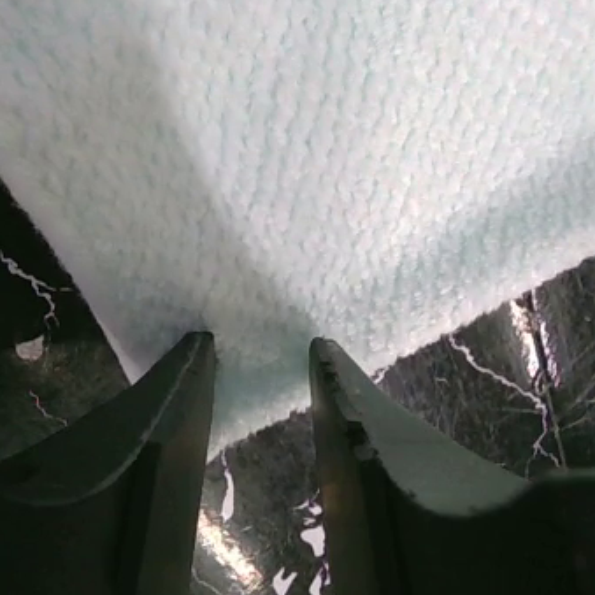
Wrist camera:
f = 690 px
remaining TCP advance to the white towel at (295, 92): 3cm
